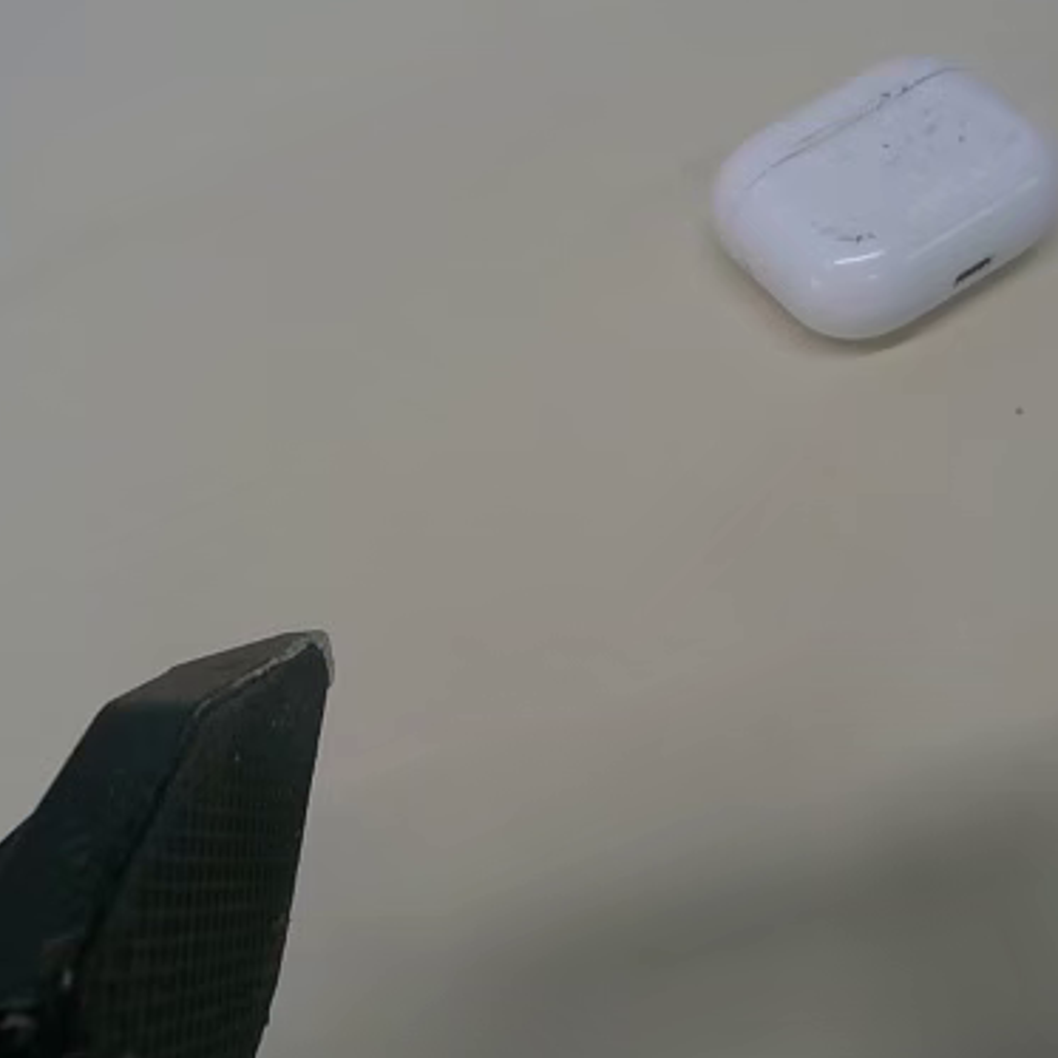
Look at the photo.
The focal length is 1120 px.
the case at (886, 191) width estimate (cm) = 4.6
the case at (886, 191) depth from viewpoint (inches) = 6.3
